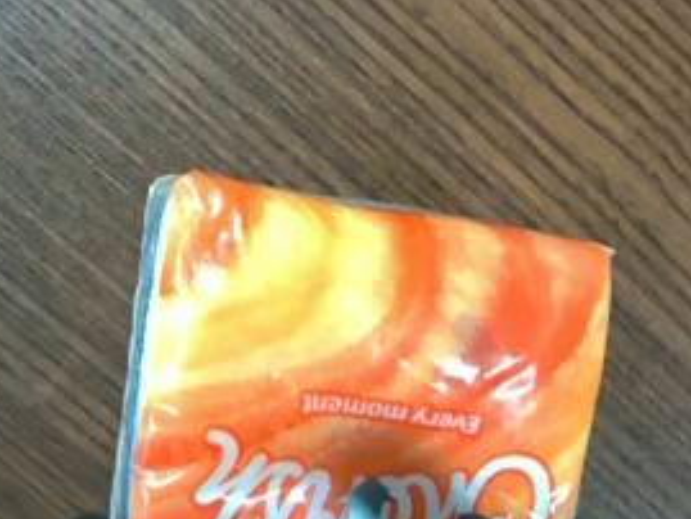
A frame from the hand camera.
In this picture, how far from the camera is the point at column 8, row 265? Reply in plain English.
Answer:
The camera is 4.2 inches from the point at column 8, row 265.
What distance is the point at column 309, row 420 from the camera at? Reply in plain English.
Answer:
3.2 inches.
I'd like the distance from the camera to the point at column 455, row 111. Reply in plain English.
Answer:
The depth is 4.6 inches.
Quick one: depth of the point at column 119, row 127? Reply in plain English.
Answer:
4.3 inches, roughly.
